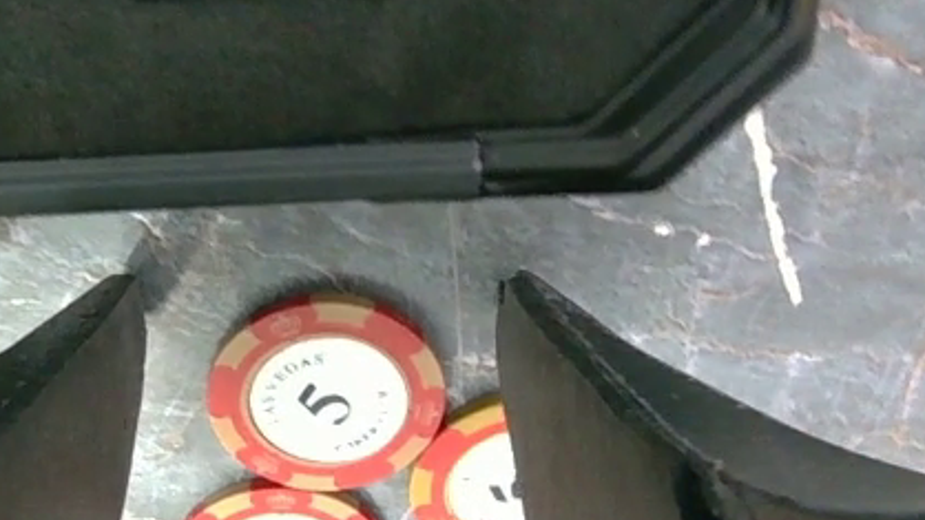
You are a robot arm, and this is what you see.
From this photo, how wide is the chip at (x=324, y=397) (mm)? 39
